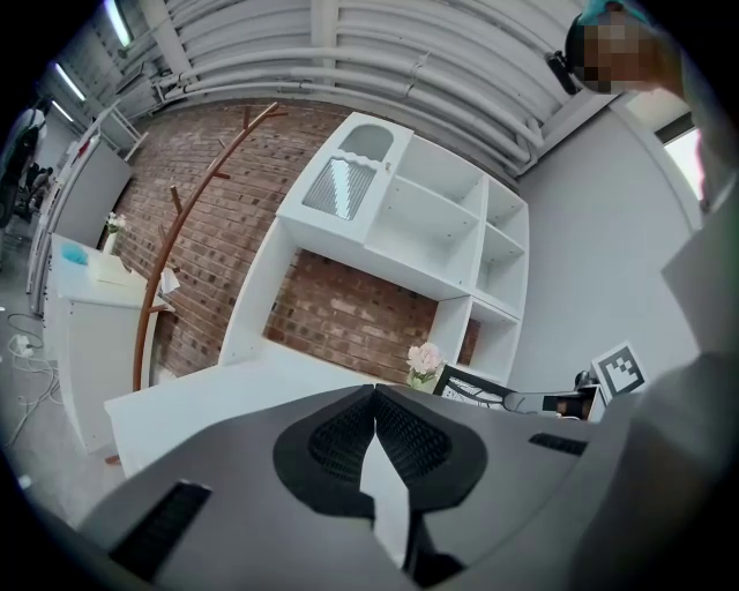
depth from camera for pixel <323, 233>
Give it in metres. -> Around 0.524 m
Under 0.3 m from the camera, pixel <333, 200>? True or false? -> False
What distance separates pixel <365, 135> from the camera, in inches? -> Around 22.9 in
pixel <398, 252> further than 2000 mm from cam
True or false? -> False
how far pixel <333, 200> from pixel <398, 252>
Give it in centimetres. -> Around 39.0 cm
